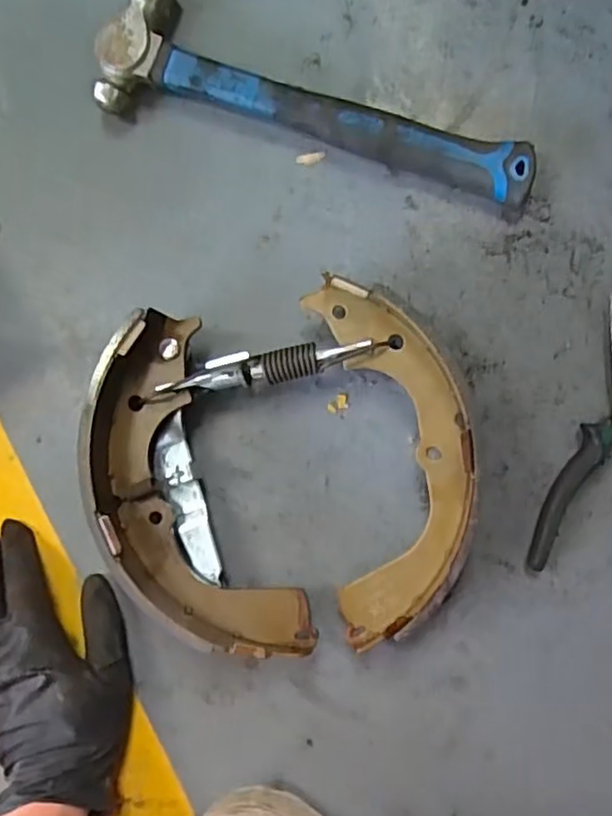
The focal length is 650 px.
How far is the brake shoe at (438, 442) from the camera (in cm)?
42.0
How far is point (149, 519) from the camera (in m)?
0.400
